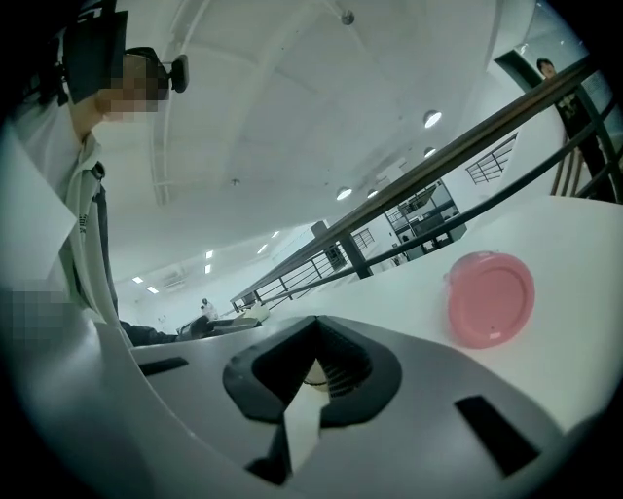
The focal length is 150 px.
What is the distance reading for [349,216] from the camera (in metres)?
0.649

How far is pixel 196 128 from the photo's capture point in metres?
1.657

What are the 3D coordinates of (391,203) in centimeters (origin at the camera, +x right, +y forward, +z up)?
(30.5, 52.7, 16.8)

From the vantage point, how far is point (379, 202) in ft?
1.785

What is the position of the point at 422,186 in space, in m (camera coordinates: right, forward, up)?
(0.396, 0.443, 0.216)

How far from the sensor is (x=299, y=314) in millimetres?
578

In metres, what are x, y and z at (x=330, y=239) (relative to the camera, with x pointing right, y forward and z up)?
(0.085, 0.757, 0.036)

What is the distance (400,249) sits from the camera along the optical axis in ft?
1.874

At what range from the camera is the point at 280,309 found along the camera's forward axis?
83.2 cm

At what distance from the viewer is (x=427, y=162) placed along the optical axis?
0.389 metres

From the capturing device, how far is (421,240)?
0.501 meters

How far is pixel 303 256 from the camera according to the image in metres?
0.940
